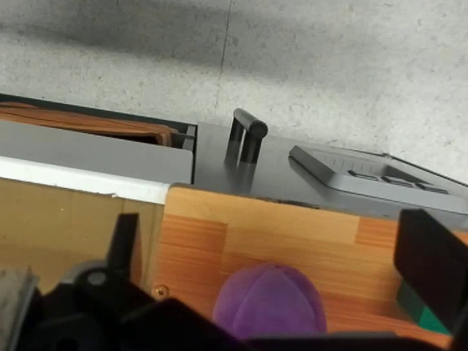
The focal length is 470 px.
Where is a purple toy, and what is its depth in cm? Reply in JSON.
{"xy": [270, 301], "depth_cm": 25.0}
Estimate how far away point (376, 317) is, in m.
0.276
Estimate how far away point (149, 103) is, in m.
0.870
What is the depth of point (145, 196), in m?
0.284
